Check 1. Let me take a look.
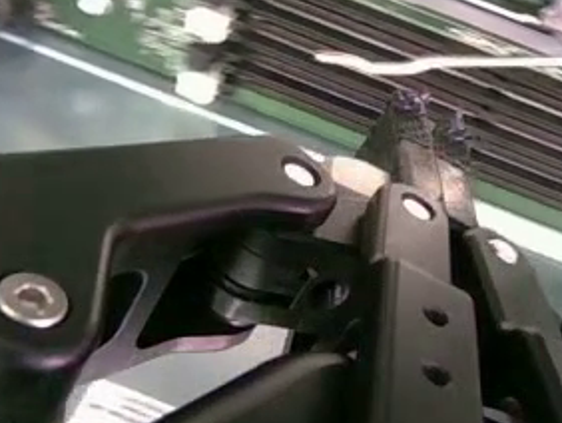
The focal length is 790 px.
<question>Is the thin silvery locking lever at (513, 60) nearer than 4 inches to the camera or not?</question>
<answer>No</answer>
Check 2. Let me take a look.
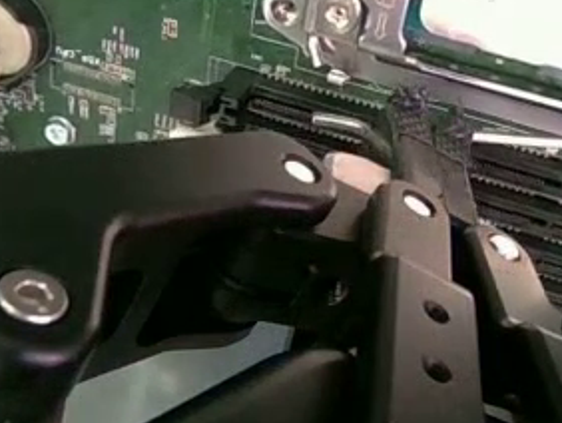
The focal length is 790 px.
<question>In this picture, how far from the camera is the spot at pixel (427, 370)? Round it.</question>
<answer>3 inches</answer>
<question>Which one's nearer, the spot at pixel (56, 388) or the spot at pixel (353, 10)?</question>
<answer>The spot at pixel (56, 388)</answer>
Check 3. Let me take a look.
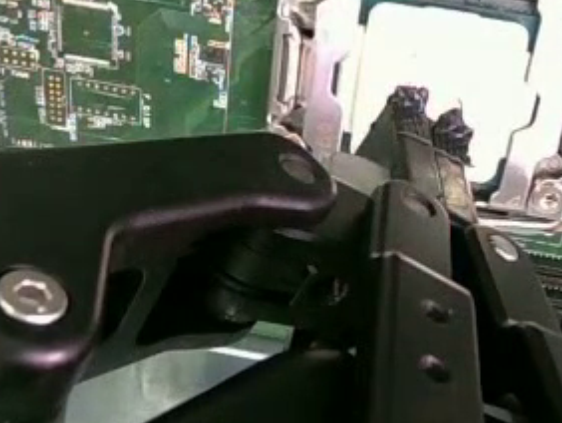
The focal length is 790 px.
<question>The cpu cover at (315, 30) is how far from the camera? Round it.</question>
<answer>8 inches</answer>
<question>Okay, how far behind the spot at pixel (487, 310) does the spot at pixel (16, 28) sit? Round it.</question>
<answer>4 inches</answer>
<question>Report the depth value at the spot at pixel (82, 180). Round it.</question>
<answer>4 inches</answer>
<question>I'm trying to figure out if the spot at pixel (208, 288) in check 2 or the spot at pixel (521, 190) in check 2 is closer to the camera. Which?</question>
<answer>The spot at pixel (208, 288) in check 2</answer>
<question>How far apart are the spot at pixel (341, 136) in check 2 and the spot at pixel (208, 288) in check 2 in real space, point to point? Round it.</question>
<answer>3 inches</answer>
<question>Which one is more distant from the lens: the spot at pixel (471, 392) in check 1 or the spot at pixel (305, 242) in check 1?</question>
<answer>The spot at pixel (305, 242) in check 1</answer>
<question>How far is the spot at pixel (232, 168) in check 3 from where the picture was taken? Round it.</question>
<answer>4 inches</answer>
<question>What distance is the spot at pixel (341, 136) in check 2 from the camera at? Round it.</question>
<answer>7 inches</answer>
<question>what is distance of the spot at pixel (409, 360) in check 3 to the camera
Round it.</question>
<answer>3 inches</answer>
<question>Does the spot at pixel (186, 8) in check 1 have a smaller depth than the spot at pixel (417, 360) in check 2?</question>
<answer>No</answer>
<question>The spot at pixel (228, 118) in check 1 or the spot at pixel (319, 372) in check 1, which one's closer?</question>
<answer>The spot at pixel (319, 372) in check 1</answer>
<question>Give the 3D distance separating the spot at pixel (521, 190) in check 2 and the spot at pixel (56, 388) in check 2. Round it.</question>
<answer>5 inches</answer>
